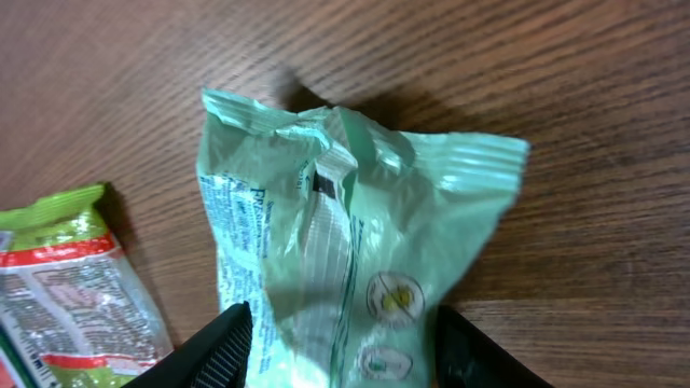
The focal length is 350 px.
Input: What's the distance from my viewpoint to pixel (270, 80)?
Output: Its depth is about 0.106 meters.
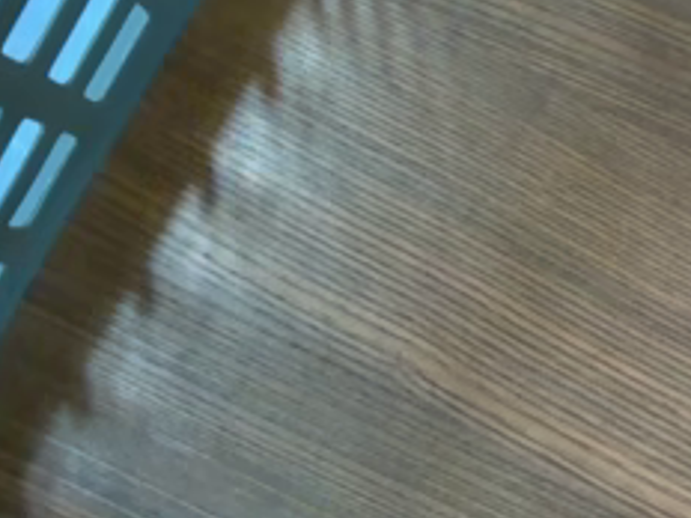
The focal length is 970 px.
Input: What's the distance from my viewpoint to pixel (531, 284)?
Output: Its depth is about 0.280 meters.
